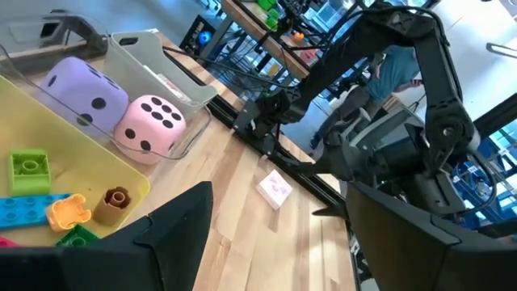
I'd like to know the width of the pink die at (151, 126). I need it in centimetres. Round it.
Best guess: 8 centimetres.

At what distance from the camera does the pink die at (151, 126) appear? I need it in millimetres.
Maybe 374 millimetres.

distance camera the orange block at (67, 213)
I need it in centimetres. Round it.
Around 28 centimetres.

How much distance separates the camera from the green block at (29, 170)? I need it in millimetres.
It's roughly 288 millimetres from the lens.

